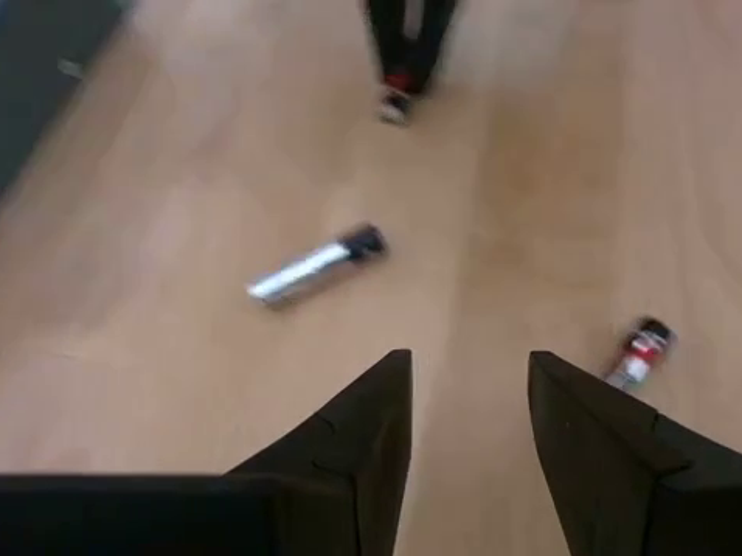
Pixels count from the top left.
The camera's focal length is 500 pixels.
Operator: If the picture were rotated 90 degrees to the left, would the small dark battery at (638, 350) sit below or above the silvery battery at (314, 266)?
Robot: Above
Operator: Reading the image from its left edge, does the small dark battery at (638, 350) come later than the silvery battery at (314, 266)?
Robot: Yes
